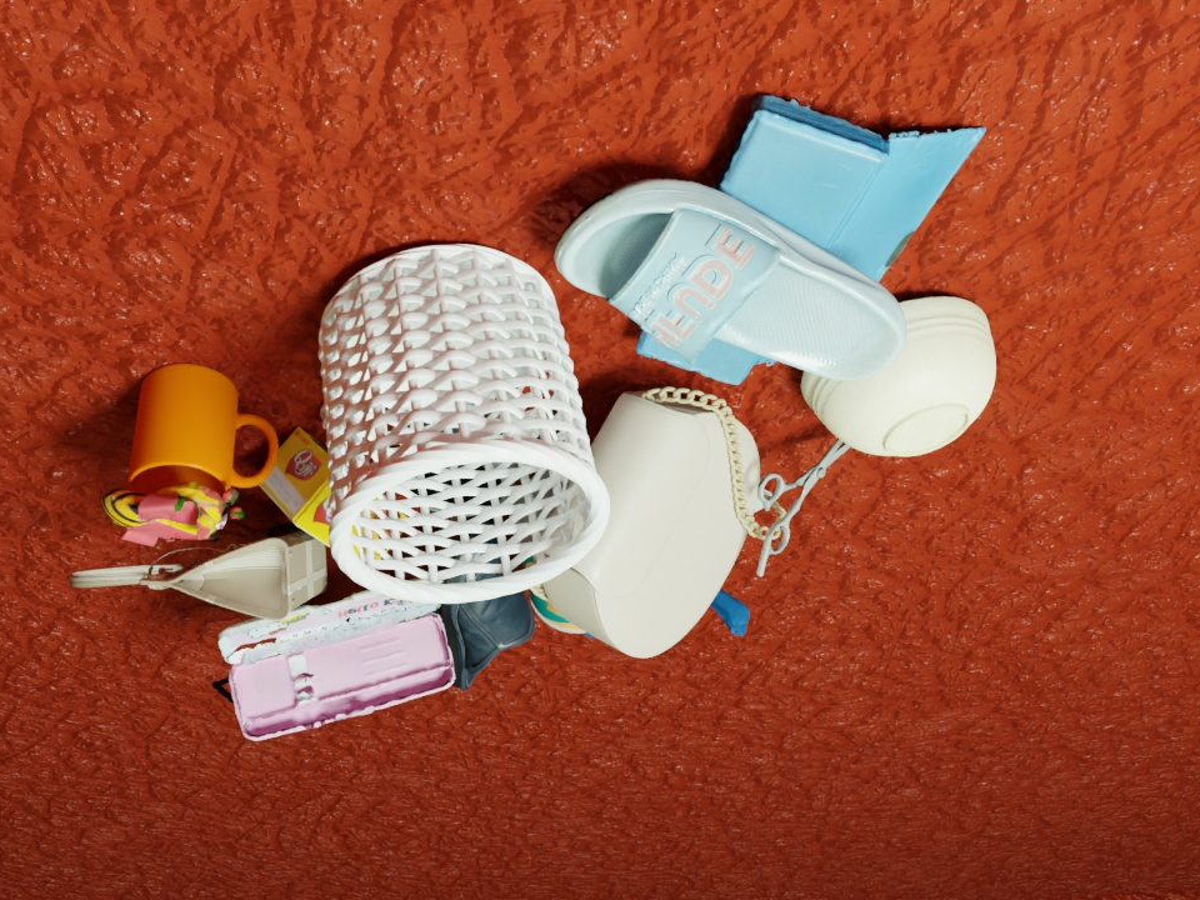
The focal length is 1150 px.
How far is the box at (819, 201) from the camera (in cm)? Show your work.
Edge pixels: (637, 350), (983, 129)
Actual size ≈ 28.7 cm
Size in the image = √((983 − 637)² + (350 − 129)²) = 411 px
Depth = focal length × actual size ÷ size in the image = 1150 × 28.7 ÷ 411 = 80.3 cm
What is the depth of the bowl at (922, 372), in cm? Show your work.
Edge pixels: (830, 432), (987, 316)
Actual size ≈ 15.3 cm
Size in the image = √((987 − 830)² + (432 − 316)²) = 195 px
Depth = focal length × actual size ÷ size in the image = 1150 × 15.3 ÷ 195 = 90.2 cm
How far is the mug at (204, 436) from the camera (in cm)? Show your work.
Edge pixels: (132, 443), (279, 443)
Actual size ≈ 11.6 cm
Size in the image = 279 − 132 = 147 px
Depth = focal length × actual size ÷ size in the image = 1150 × 11.6 ÷ 147 = 90.7 cm
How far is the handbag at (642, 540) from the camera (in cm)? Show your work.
Edge pixels: (699, 406), (613, 648)
Actual size ≈ 21.2 cm
Size in the image = √((699 − 613)² + (648 − 406)²) = 257 px
Depth = focal length × actual size ÷ size in the image = 1150 × 21.2 ÷ 257 = 94.9 cm
